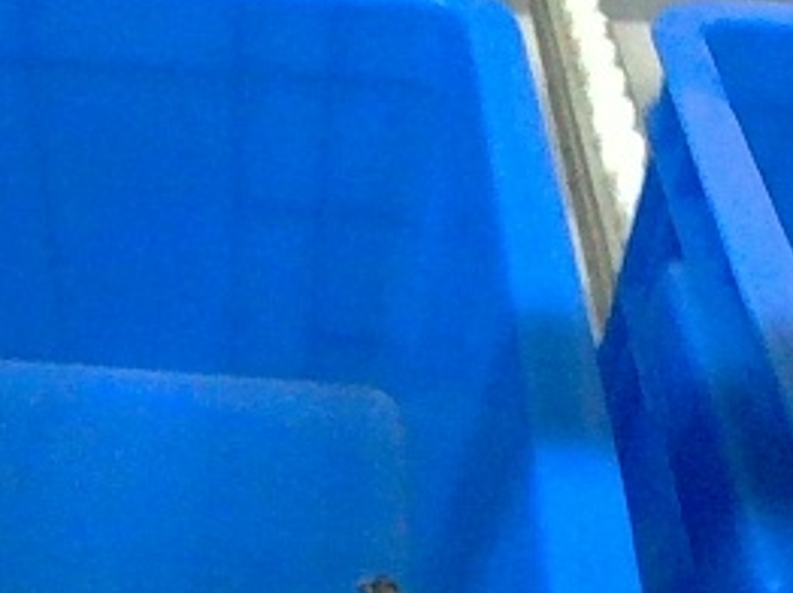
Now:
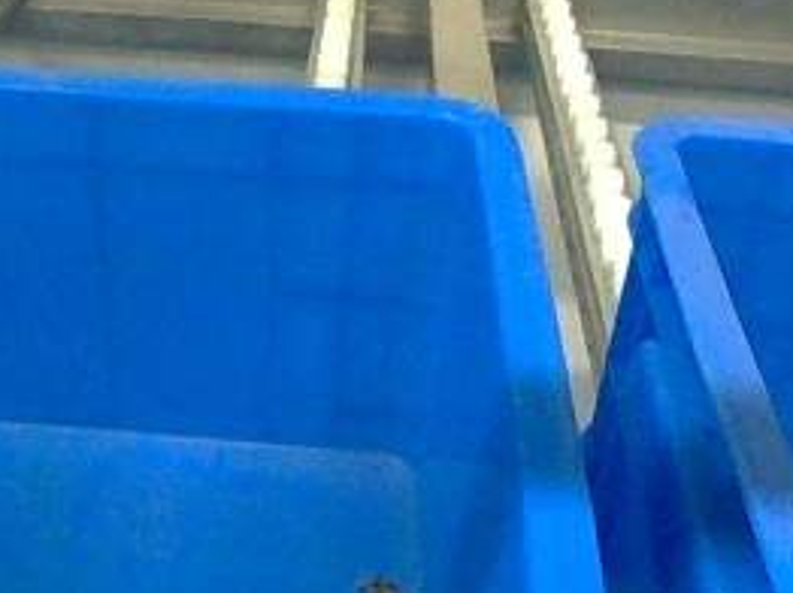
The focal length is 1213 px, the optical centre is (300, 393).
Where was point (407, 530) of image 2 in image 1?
[393, 474]
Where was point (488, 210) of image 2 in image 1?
[488, 107]
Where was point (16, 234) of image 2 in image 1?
out of view
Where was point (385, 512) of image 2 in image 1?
[369, 453]
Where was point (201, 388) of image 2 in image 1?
[161, 317]
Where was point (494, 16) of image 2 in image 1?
out of view
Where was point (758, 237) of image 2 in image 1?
[792, 139]
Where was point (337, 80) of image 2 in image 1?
out of view
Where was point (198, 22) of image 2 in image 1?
out of view
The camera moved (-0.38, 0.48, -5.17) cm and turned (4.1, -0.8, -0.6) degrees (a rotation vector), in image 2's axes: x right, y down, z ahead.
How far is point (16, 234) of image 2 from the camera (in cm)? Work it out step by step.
Same point in image 1: out of view, so can't triangulate
Depth ≈ 44.6 cm
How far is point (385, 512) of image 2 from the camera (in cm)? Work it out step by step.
Same point in image 1: (369, 453)
Lens distortion: small
Without the rotation = (369, 453) rotated by (-4.1, 0.8, 0.6) degrees = (385, 541)
Disparity in y = 541 − 512 = 29 px
Pixels from centre = 541 − 393 = 148 px
Depth = (focal length × move down − pixels from centre × move ahead) / disparity = (1213 × 0.48 − 148 × (-5.17)) / 29 = (582.24 − (-765.16)) / 29 = 1347.4 / 29 = 46.5 cm
